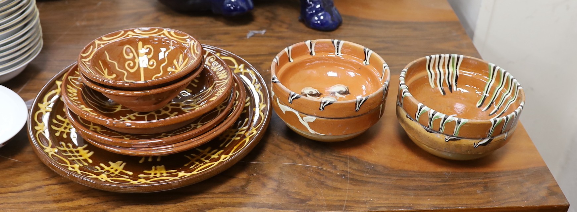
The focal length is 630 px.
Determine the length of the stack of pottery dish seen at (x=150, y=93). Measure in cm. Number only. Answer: 26.5
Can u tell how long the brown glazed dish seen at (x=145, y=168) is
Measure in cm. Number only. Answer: 32.4
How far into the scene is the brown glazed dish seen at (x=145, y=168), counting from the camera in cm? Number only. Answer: 87.1
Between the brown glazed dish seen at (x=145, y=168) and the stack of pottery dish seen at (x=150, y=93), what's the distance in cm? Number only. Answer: 10.5
